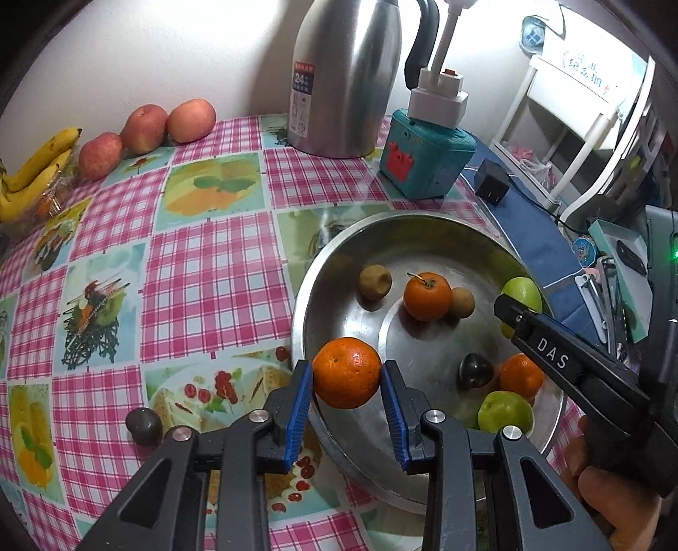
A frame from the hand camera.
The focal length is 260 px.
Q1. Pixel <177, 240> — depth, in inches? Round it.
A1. 8

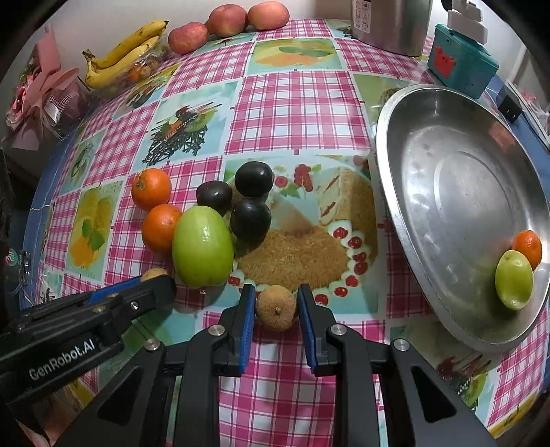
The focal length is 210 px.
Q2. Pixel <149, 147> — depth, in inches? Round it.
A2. 7

